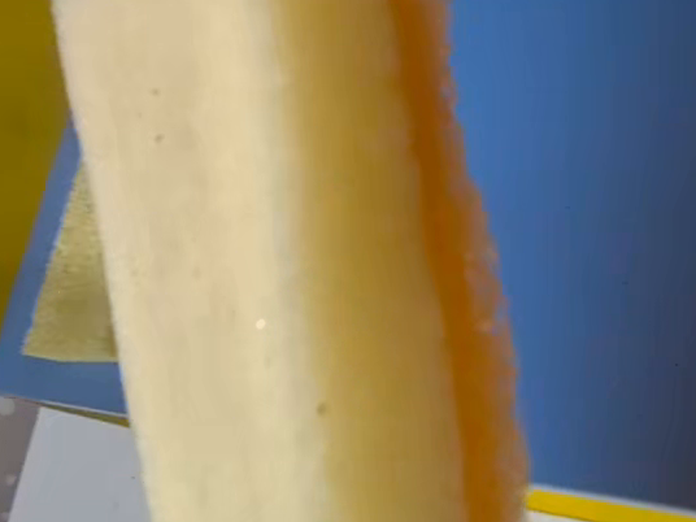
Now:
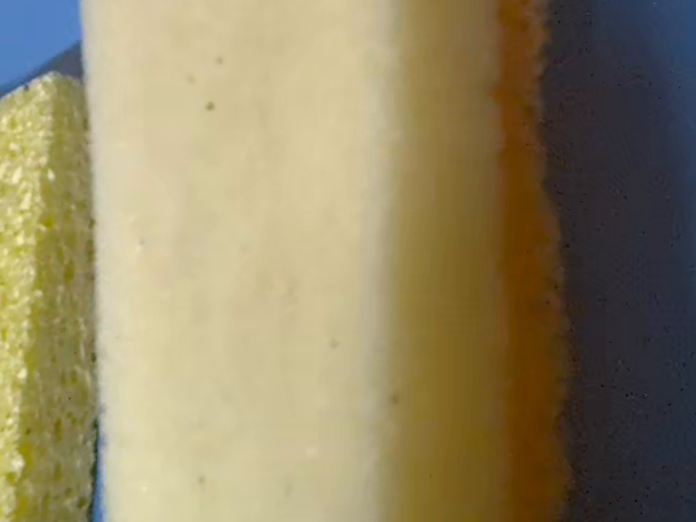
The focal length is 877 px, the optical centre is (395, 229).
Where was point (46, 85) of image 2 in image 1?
out of view
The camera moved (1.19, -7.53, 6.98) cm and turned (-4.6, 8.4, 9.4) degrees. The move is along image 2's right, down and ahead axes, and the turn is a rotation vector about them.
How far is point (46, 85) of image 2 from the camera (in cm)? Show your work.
Match in image 1: out of view, so can't triangulate
Estimated depth ≈ 16.7 cm
